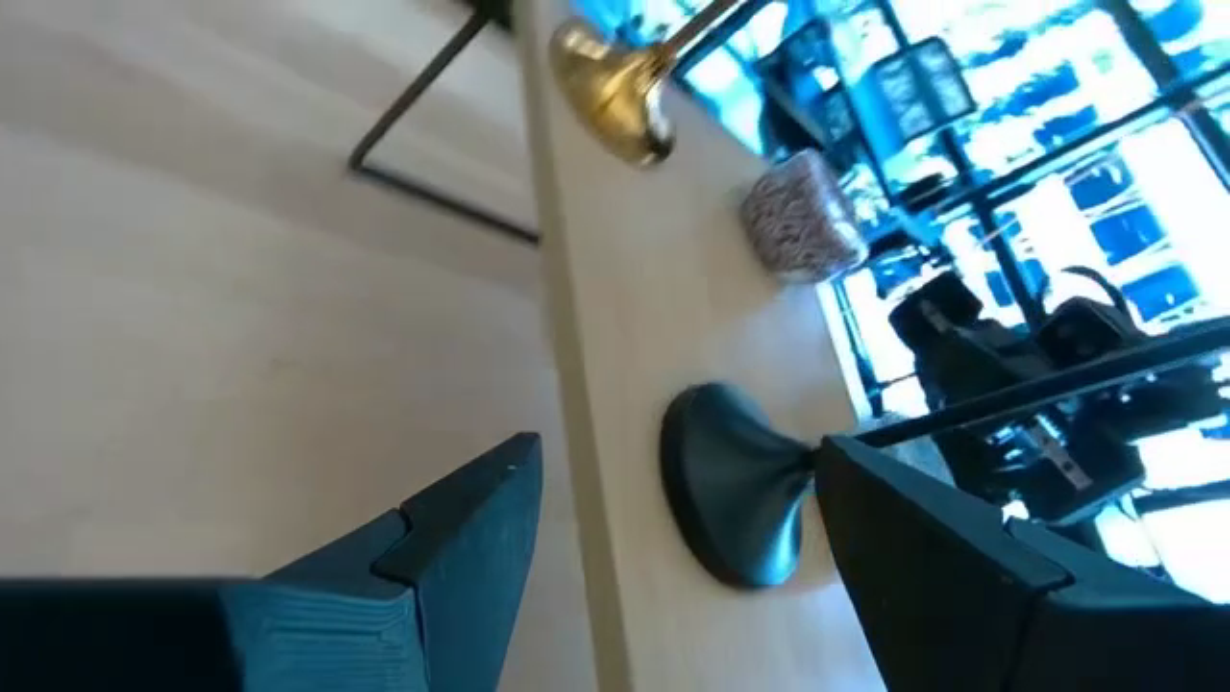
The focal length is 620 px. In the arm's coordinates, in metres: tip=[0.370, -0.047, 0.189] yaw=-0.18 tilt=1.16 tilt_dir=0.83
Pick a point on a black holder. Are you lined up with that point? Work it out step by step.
Black holder: pixel (740, 479)
Where the gripper would land if lowered straight down: (217, 590)
Error right in the picture ≈ 0.075 m
Error up in the picture ≈ 0.024 m
Picture right, in the arm's axes = (cos(yaw), sin(yaw)) = (cos(-0.18), sin(-0.18)) = (0.984, -0.179)
Picture up, in the arm's axes = (-sin(yaw), cos(yaw)) = (0.179, 0.984)
Move = error right * picture right + error up * picture up = 0.075 * (0.984, -0.179) + 0.024 * (0.179, 0.984) = (0.078, 0.010) m
Target = tip + move = (0.370, -0.047) + (0.078, 0.010) = (0.448, -0.037) m
Length of the move = sqrt(0.078^2 + 0.010^2) = 0.079 m
Lined up (within 0.02 m)? 0.079 >= 0.02, so no
